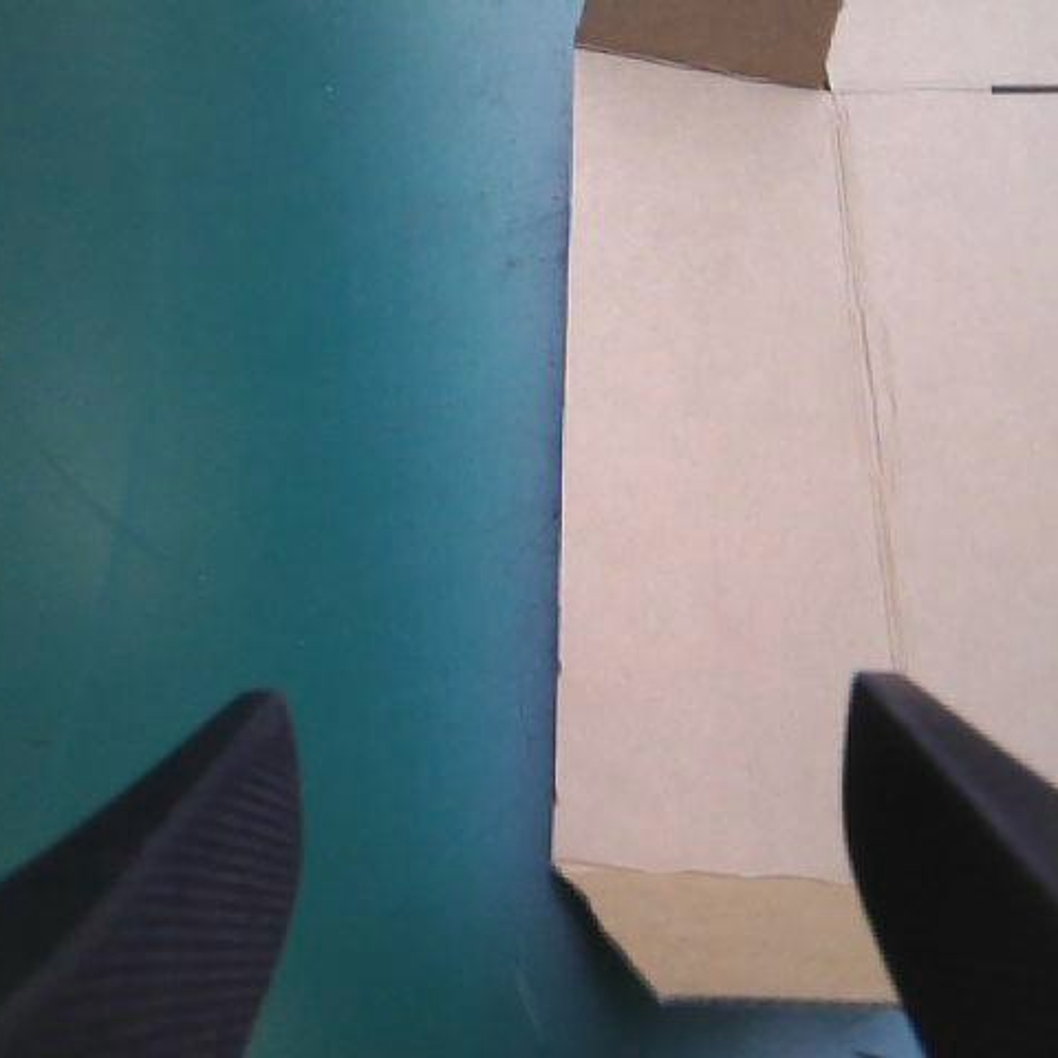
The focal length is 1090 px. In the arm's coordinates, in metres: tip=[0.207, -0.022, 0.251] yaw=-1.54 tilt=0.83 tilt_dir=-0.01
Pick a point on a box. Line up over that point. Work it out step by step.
Box: pixel (856, 441)
Spot straight below the gripper: (546, 915)
Error right in the image ≈ 0.101 m
Error up in the image ≈ 0.136 m
Image right, in the arm's axes = (cos(yaw), sin(yaw)) = (cos(-1.54), sin(-1.54)) = (0.031, -1.000)
Image up, in the arm's axes = (-sin(yaw), cos(yaw)) = (1.000, 0.031)
Move = error right * image right + error up * image up = 0.101 * (0.031, -1.000) + 0.136 * (1.000, 0.031) = (0.139, -0.097) m
Target = tip + move = (0.207, -0.022) + (0.139, -0.097) = (0.346, -0.119) m
Distance to move = sqrt(0.139^2 + (-0.097)^2) = 0.169 m
Lined up to begin with (within 0.02 m)? 0.169 >= 0.02, so no
